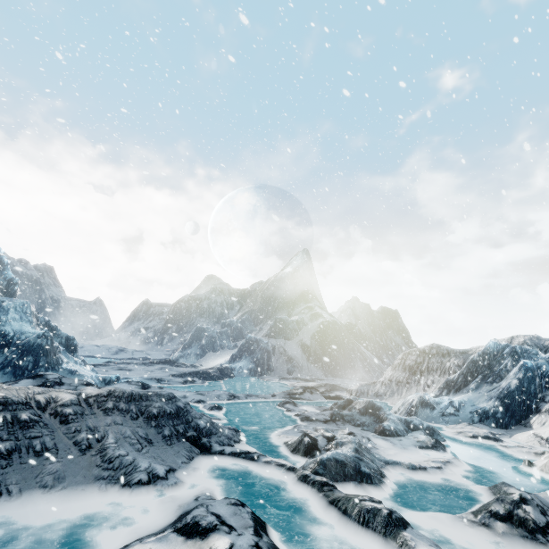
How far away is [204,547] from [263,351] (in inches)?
1620

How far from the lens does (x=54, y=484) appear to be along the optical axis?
5709mm

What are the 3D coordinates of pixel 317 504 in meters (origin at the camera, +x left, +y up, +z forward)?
(-0.90, -4.86, 5.98)

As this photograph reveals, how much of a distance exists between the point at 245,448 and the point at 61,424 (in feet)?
17.0

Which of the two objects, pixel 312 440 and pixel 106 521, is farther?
pixel 312 440

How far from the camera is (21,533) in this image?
182 inches

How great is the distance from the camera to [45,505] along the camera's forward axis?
524 cm

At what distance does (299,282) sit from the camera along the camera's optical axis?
72970 millimetres

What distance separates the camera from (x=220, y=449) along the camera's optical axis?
8.37 meters

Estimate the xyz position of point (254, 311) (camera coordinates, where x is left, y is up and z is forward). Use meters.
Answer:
(4.68, -9.27, 68.85)

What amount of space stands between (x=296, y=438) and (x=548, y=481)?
25.1 feet

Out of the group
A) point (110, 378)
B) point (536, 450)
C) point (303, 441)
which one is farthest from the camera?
point (110, 378)

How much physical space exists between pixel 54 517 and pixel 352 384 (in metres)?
36.6

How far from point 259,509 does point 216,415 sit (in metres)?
8.31

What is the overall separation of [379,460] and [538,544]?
3956 millimetres

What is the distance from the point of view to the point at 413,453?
9.96m

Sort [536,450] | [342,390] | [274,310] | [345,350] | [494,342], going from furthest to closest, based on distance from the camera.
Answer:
[274,310] → [345,350] → [342,390] → [494,342] → [536,450]

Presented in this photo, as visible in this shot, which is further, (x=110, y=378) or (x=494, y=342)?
(x=494, y=342)

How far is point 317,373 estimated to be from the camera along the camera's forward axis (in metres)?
44.0

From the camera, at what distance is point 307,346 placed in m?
48.8

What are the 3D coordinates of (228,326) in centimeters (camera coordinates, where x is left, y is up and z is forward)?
(985, -1166, 6216)

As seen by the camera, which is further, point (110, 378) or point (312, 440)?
point (110, 378)

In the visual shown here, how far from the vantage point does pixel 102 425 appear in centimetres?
777
